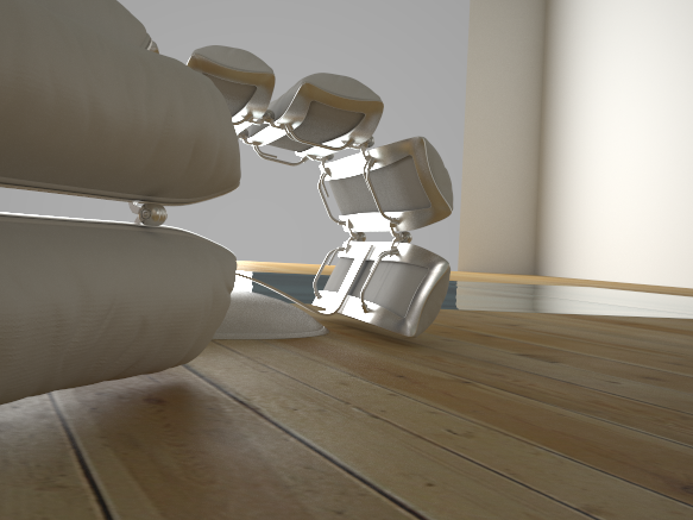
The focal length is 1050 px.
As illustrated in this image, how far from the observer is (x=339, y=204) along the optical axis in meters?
1.96

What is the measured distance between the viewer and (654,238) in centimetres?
700

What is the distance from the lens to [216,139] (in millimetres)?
937

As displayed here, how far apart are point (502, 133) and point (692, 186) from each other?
1911 mm

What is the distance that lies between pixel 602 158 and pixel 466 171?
1056 millimetres

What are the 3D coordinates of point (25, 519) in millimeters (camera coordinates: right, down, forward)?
(-152, 122, 494)

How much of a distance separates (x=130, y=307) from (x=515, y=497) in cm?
33

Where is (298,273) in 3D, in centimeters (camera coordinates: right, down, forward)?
(-23, 6, 514)

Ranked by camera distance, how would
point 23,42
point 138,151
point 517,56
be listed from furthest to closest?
1. point 517,56
2. point 138,151
3. point 23,42

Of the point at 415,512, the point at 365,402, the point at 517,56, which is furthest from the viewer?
the point at 517,56

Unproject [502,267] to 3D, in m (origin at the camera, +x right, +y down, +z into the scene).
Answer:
(1.19, 0.05, 8.30)

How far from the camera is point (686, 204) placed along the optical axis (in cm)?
672

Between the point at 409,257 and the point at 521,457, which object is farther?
the point at 409,257

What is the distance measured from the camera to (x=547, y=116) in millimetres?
8298

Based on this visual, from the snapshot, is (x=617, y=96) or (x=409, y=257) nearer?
(x=409, y=257)

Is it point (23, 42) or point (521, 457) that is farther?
point (521, 457)

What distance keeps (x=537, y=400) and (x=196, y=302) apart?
0.35 meters

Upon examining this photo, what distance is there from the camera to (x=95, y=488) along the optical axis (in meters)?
0.56

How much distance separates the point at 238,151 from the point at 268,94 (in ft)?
1.59

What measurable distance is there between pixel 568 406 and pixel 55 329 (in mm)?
519

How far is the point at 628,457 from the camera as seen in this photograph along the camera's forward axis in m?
0.77

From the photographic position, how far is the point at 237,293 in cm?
164

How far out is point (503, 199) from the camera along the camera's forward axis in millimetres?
8282
